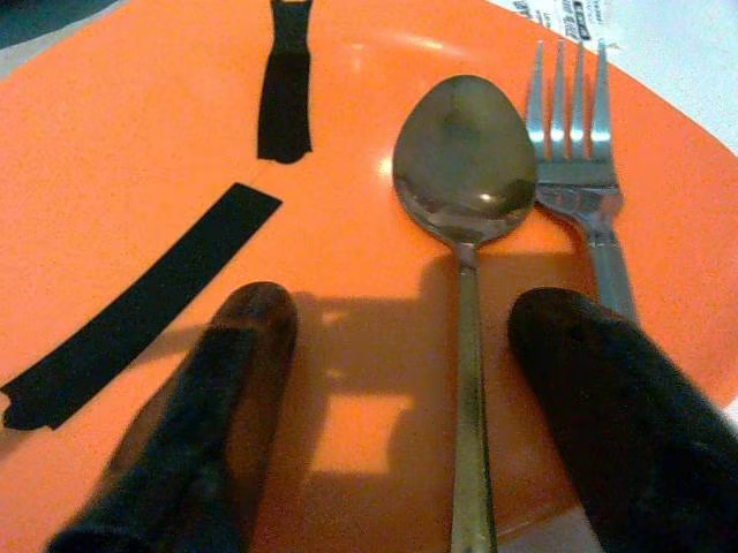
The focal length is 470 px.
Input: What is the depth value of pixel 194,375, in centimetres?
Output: 6.6 cm
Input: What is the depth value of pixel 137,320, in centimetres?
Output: 10.7 cm
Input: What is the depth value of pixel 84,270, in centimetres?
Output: 11.3 cm
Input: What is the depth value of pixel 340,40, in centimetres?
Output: 16.1 cm
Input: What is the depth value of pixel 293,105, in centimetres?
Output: 14.6 cm
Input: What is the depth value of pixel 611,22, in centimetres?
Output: 19.2 cm
